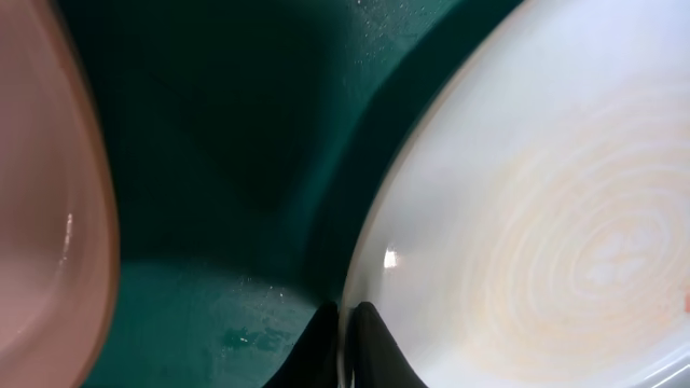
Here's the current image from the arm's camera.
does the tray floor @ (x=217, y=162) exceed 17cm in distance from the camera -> No.
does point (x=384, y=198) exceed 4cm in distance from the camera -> Yes.
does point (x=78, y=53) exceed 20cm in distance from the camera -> No.
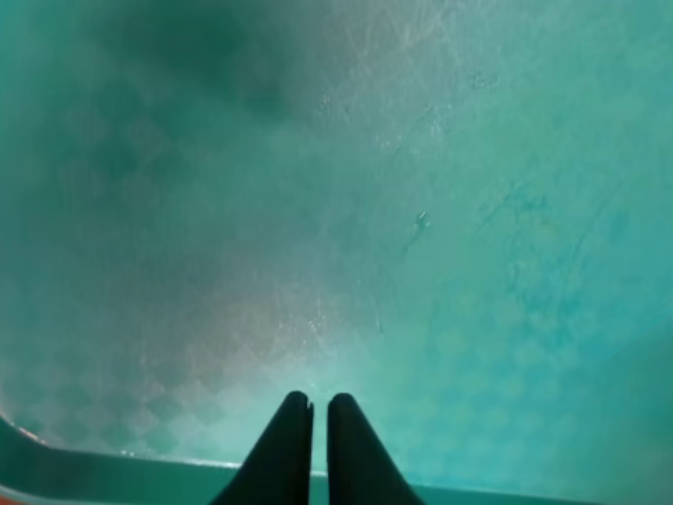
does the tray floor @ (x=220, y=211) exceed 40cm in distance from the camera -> No.
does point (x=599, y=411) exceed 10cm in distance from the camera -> Yes.
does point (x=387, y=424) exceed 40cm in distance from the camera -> No.
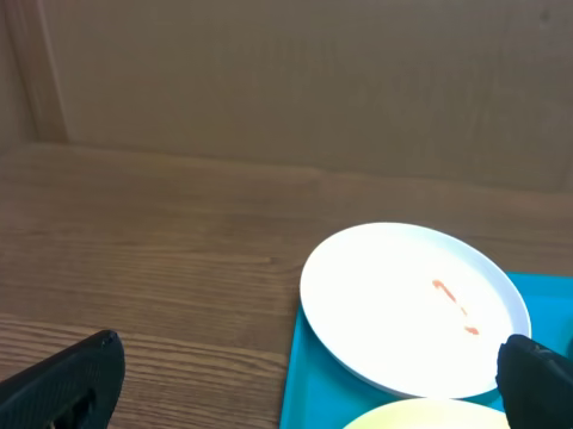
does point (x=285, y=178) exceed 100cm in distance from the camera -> No.
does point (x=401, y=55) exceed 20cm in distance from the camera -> Yes.
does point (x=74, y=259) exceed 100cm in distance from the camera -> No.
